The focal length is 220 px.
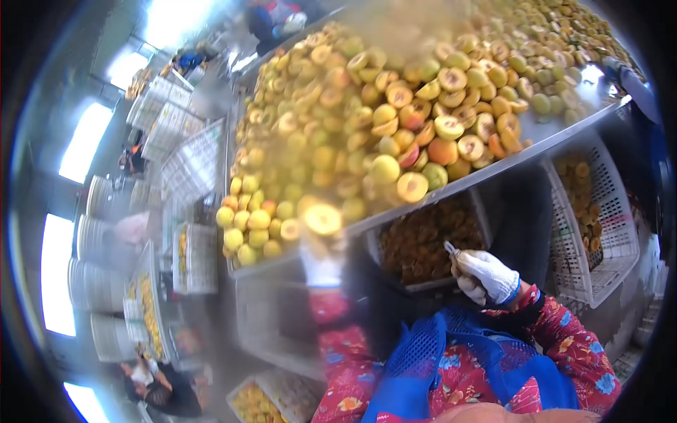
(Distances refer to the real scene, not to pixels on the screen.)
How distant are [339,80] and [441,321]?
595mm

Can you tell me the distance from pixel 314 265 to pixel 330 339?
0.145 meters

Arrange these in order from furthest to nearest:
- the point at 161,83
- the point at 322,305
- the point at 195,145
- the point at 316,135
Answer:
the point at 161,83, the point at 195,145, the point at 316,135, the point at 322,305

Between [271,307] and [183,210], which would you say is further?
[183,210]

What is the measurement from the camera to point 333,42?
58.1cm

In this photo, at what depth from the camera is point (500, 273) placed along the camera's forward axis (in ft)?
0.911

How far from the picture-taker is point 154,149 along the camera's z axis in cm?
154.7

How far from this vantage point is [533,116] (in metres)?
0.358

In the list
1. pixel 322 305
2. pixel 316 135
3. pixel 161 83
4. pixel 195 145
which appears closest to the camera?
pixel 322 305

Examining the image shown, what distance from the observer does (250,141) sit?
0.782m

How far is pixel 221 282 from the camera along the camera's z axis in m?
1.375

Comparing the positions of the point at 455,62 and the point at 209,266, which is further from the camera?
the point at 209,266

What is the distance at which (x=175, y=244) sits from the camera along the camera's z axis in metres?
1.370

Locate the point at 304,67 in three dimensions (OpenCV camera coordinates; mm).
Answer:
(-137, -491, 603)

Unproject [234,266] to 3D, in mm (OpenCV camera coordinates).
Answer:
(-370, 180, 643)

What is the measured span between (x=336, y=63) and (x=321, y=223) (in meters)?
0.438

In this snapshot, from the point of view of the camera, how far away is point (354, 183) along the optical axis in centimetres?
51.8

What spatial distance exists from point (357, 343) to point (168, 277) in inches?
80.40

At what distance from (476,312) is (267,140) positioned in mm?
796

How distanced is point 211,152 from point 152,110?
5.392ft

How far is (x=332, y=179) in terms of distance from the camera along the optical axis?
0.577 meters

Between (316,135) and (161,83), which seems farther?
(161,83)

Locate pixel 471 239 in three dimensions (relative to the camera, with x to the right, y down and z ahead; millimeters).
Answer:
(372, 79, 557)
